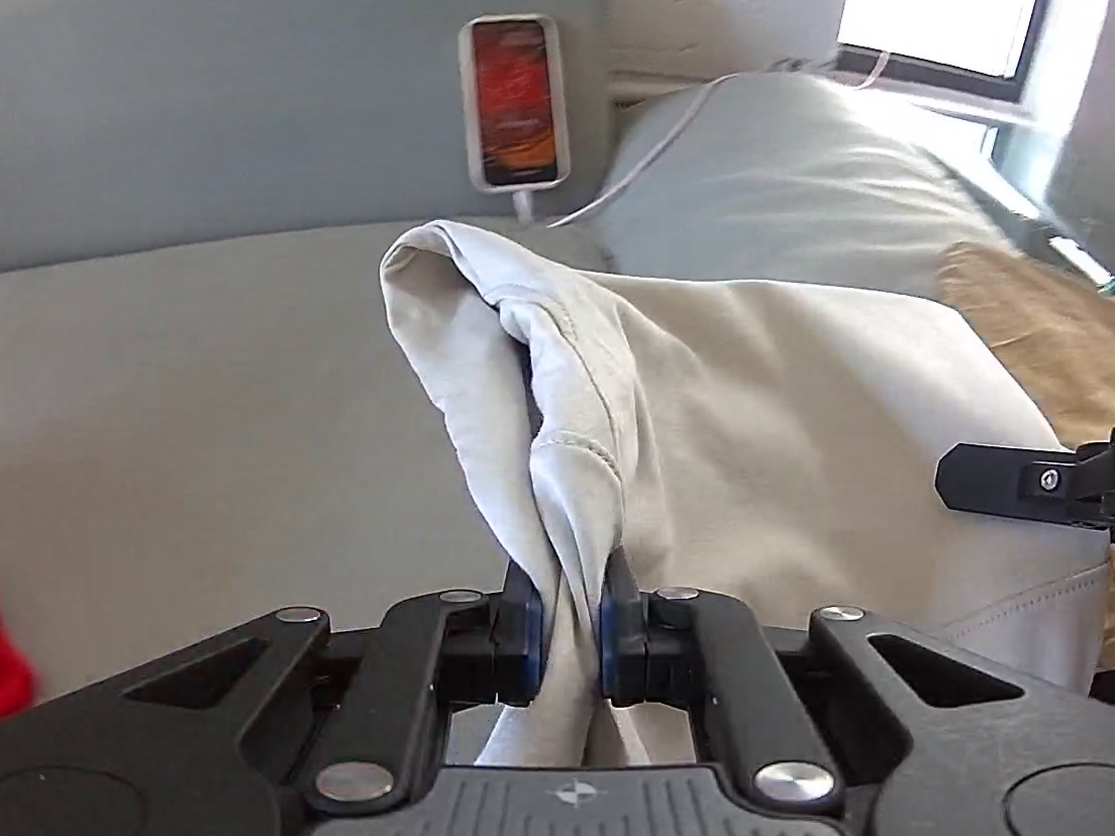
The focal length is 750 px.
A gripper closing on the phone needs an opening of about 0.089 m.
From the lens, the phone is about 0.646 m away.
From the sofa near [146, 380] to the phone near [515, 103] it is 0.398 m.
